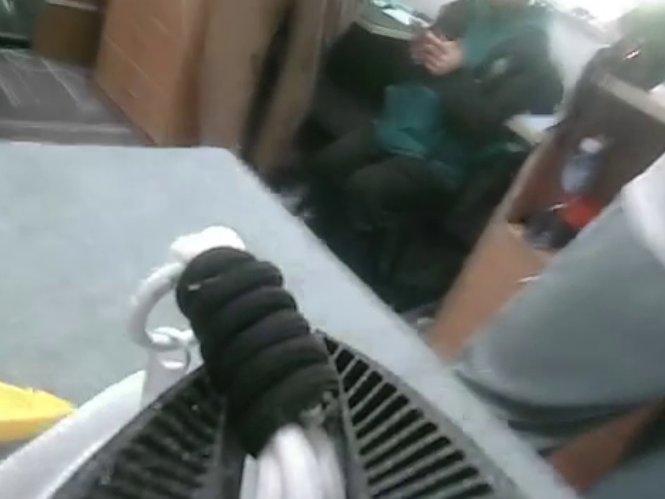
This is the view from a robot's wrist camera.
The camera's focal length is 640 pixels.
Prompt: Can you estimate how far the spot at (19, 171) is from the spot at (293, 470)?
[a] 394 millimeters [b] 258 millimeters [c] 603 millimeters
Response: [c]

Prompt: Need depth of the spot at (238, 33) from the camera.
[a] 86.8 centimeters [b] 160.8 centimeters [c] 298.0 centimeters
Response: [b]

